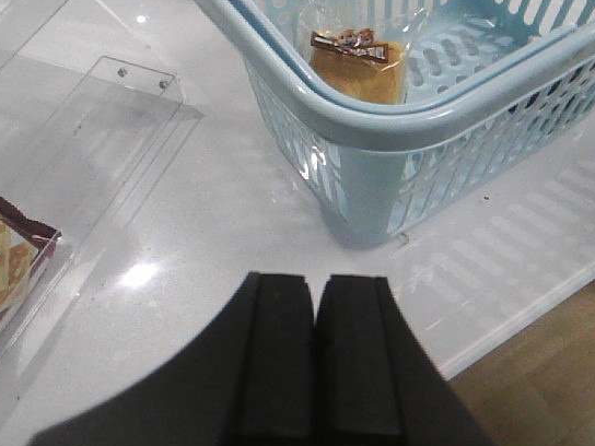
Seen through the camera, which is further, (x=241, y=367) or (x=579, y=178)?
(x=579, y=178)

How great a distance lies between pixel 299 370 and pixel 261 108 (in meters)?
0.374

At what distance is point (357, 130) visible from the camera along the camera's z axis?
0.787 ft

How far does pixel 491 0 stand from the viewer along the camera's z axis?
19.84 inches

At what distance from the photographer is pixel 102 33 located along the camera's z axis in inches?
22.25

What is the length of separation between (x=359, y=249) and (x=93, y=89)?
308 millimetres

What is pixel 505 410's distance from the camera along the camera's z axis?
1063 millimetres

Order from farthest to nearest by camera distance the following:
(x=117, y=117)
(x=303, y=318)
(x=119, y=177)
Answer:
(x=117, y=117) → (x=119, y=177) → (x=303, y=318)

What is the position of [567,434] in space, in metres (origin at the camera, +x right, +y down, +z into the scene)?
(0.512, 0.401, 1.032)

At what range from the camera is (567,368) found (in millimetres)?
1089

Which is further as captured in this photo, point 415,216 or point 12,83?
point 12,83

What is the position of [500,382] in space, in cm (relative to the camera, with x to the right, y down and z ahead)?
(40.8, 31.9, 109.0)

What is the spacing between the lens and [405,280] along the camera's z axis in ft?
1.305

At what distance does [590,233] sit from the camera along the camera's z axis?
0.404 metres

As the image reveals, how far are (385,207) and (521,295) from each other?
5.00 inches

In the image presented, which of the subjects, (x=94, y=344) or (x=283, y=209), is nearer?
(x=94, y=344)

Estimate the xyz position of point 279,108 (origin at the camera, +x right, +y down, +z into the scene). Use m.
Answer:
(-0.013, -0.081, 0.376)

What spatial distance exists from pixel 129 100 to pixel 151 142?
6.1 cm

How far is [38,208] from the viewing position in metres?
0.458

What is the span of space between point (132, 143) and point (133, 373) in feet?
0.676

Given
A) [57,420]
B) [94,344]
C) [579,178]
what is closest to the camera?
[57,420]

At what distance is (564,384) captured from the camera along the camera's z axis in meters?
1.076

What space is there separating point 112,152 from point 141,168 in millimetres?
35
